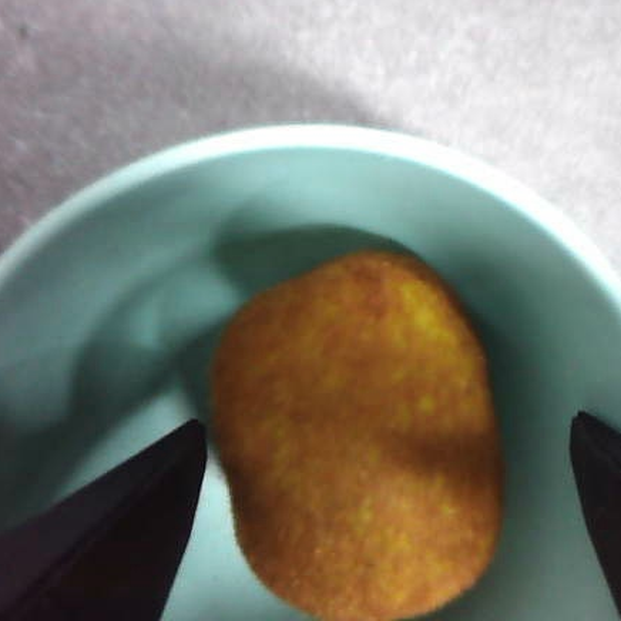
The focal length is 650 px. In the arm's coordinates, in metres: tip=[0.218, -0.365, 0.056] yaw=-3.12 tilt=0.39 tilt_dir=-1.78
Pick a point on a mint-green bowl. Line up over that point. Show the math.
Mint-green bowl: at (71, 358)
Spot straight below the gripper: (396, 435)
Offset right in the picture ≈ -0.061 m
Offset up in the picture ≈ 0.016 m
Picture right, in the arm's axes = (cos(yaw), sin(yaw)) = (cos(-3.12), sin(-3.12)) = (-1.000, -0.022)
Picture up, in the arm's axes = (-sin(yaw), cos(yaw)) = (0.022, -1.000)
Move = offset right · picture right + offset up · picture up = -0.061 · (-1.000, -0.022) + 0.016 · (0.022, -1.000) = (0.061, -0.015) m
Goal = tip + move = (0.218, -0.365) + (0.061, -0.015) = (0.279, -0.380) m
Distance to move = √(0.061² + (-0.015)²) = 0.063 m
Lined up already (within 0.02 m)? 0.063 ≥ 0.02, so no
